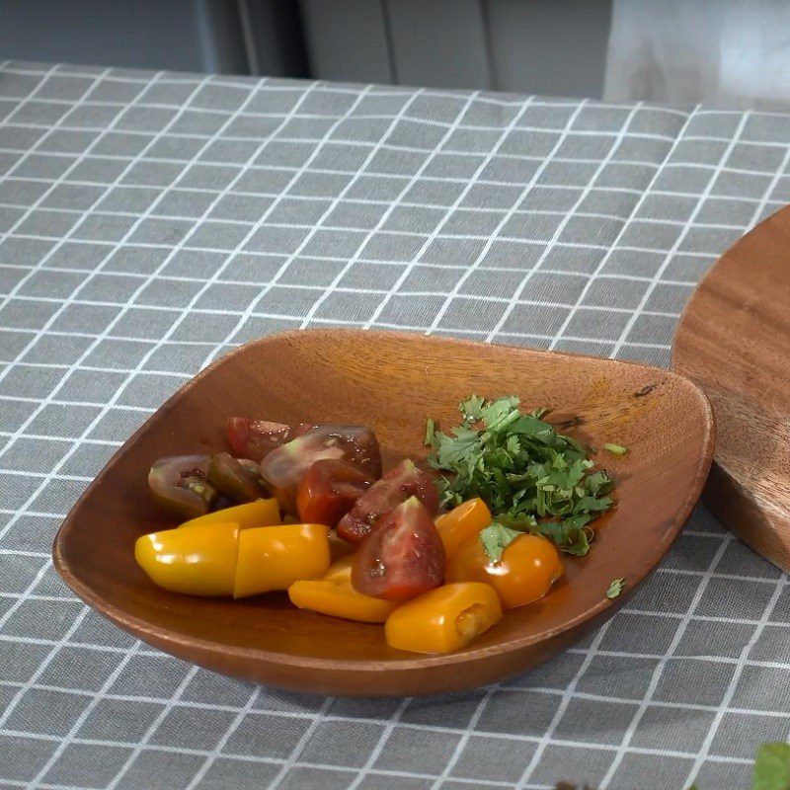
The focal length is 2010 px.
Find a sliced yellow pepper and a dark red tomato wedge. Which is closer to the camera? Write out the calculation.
Sliced yellow pepper: pixel (443, 618), depth ≈ 66.3 cm
Dark red tomato wedge: pixel (315, 450), depth ≈ 74.1 cm
Depths: 66.3 < 74.1
Closer: sliced yellow pepper
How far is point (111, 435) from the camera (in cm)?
89.6
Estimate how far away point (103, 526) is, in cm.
73.8
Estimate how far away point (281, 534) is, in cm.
70.2
